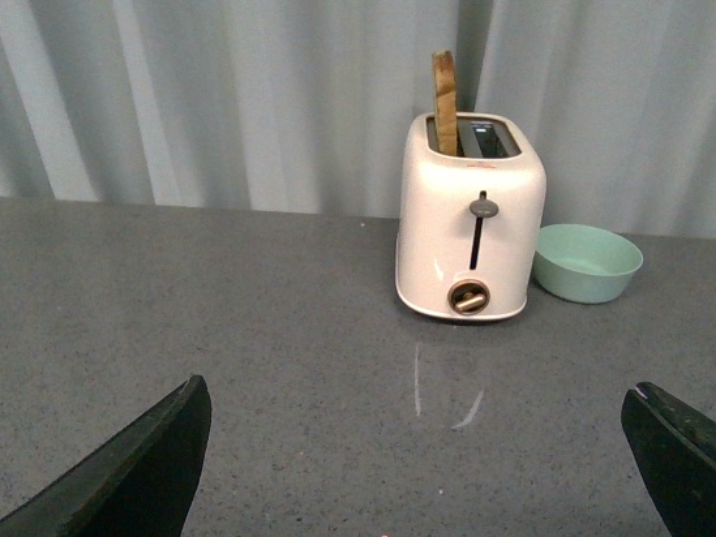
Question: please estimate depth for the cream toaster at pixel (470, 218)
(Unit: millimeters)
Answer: 456 millimeters

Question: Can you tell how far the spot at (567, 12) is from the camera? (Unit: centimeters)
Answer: 60.1 centimeters

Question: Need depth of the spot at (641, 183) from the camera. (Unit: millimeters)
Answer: 694 millimeters

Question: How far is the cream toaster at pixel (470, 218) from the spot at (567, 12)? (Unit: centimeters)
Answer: 32.2 centimeters

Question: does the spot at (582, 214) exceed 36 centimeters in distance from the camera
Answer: yes

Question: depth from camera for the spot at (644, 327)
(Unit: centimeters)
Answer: 52.9 centimeters

